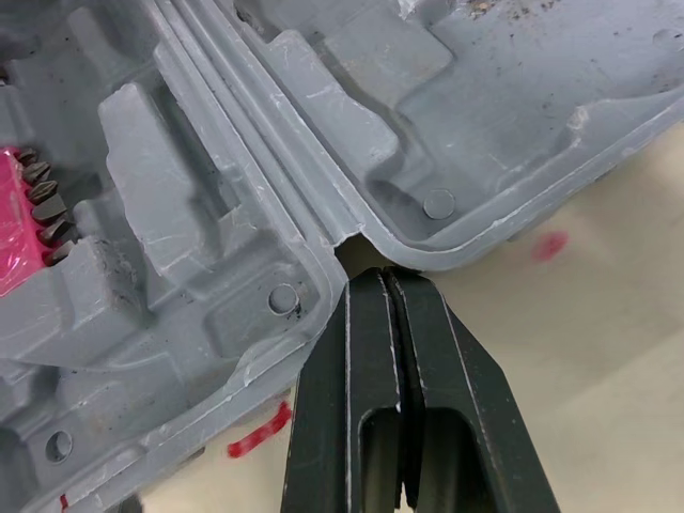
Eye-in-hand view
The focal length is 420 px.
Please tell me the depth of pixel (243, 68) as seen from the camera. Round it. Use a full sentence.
From the look of it, pixel (243, 68) is 12 centimeters from the camera.
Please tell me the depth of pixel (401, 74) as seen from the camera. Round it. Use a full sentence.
From the look of it, pixel (401, 74) is 12 centimeters from the camera.
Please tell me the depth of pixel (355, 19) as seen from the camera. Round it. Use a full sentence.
From the look of it, pixel (355, 19) is 12 centimeters from the camera.
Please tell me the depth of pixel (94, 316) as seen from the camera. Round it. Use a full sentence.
From the look of it, pixel (94, 316) is 11 centimeters from the camera.
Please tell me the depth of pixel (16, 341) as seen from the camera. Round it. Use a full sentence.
From the look of it, pixel (16, 341) is 11 centimeters from the camera.
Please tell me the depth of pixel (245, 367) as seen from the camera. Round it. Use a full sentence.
From the look of it, pixel (245, 367) is 9 centimeters from the camera.
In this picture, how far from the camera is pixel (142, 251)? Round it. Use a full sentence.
From the viewpoint of this photo, pixel (142, 251) is 12 centimeters away.
